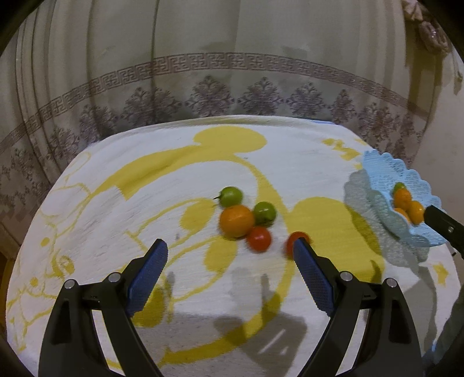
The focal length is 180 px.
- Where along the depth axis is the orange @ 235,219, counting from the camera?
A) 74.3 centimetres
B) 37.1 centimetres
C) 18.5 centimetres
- C
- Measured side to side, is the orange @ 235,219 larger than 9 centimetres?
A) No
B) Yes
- A
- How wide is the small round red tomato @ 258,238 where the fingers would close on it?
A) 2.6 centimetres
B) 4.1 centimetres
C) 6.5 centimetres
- A
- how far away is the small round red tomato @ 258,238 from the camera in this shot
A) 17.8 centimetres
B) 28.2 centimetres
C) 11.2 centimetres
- A
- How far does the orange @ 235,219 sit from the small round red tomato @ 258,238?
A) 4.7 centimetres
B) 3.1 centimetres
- B
